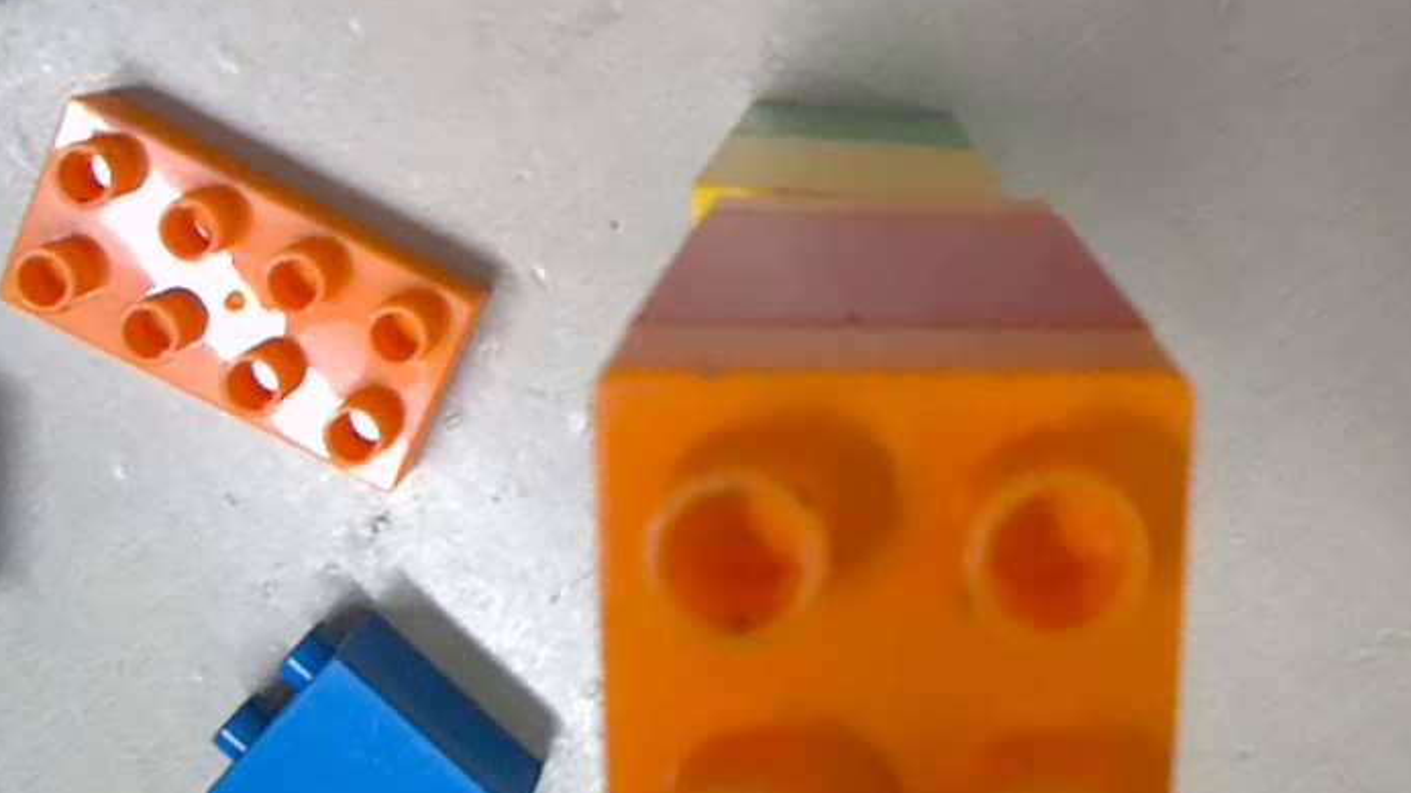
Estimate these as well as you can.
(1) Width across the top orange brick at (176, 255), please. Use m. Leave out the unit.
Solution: 0.034
